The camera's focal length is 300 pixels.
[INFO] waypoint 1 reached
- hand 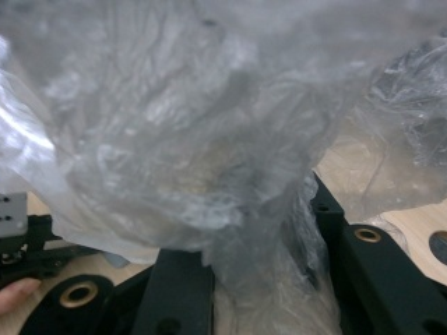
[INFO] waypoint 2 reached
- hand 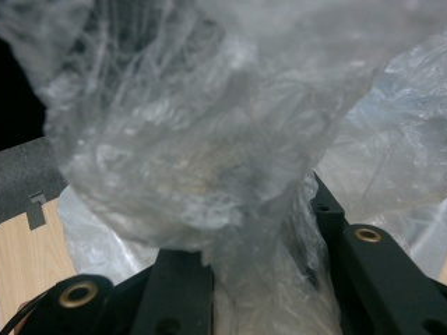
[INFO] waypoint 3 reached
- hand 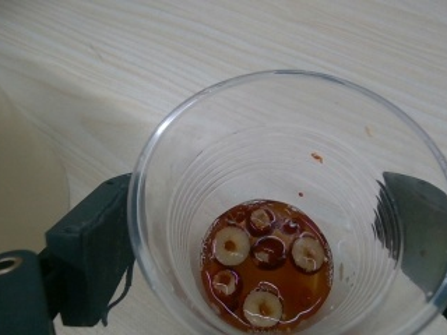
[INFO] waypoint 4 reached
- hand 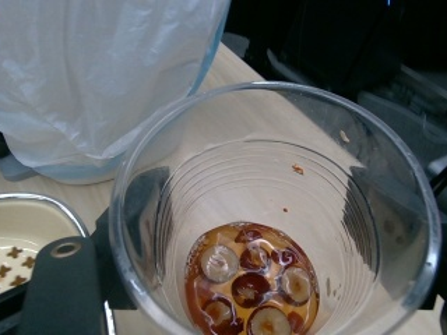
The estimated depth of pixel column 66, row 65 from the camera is 210 millimetres.
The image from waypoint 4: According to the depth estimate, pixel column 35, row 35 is 192 millimetres from the camera.
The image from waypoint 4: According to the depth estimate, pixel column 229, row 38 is 1764 millimetres from the camera.
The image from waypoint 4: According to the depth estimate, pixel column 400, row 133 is 1665 millimetres from the camera.
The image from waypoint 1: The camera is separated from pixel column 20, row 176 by 184 millimetres.
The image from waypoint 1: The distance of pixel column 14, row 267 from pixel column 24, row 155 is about 173 millimetres.
